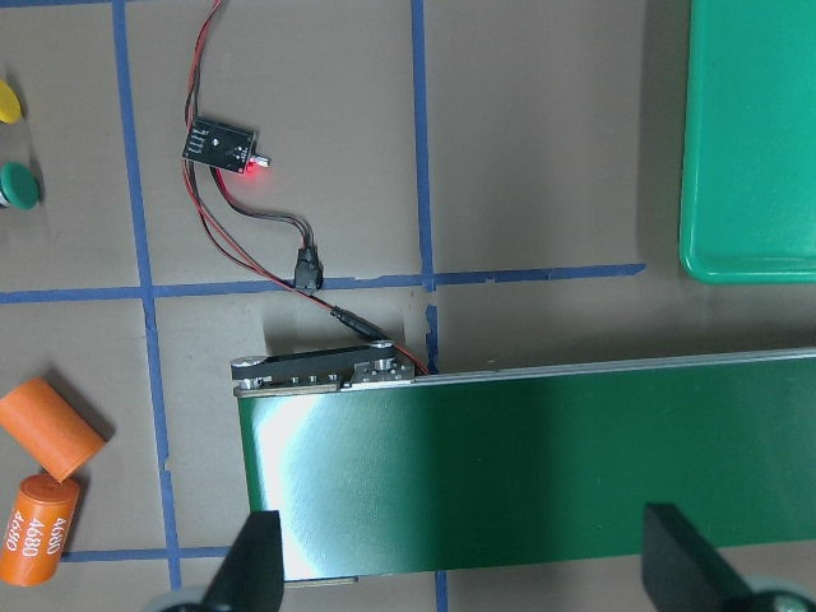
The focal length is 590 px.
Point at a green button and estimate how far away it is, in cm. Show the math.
Pixel: (18, 184)
Edges: (19, 165), (19, 208)
Span in pixels = 208 - 165 = 43 px
True span ~ 3.6 cm
Depth = focal length * true span / span in pixels = 590 * 3.6 / 43 = 49.4 cm
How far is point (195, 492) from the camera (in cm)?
52.7
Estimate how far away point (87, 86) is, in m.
0.48
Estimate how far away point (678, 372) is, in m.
0.44
